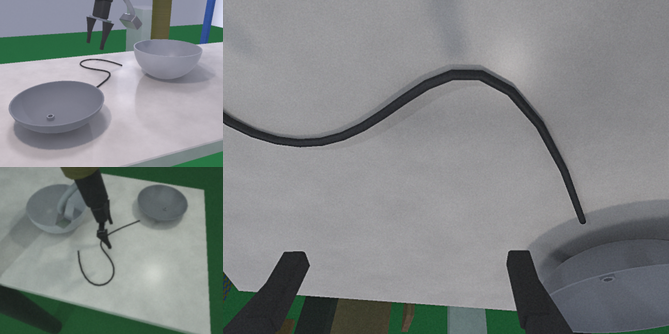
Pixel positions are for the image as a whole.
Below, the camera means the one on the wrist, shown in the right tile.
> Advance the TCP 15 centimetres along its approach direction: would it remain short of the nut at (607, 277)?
No.
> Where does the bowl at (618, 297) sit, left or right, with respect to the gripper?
Right.
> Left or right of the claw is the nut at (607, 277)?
Right.
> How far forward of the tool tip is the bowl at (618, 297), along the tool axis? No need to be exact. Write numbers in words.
Eleven centimetres.
